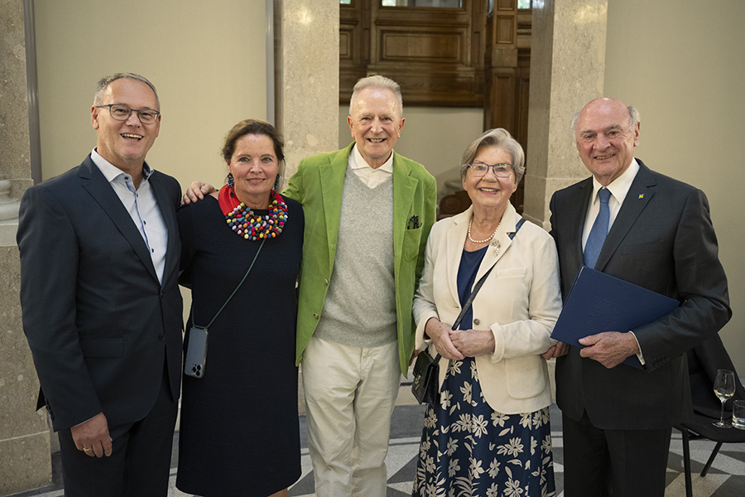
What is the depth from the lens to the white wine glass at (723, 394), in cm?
300.4
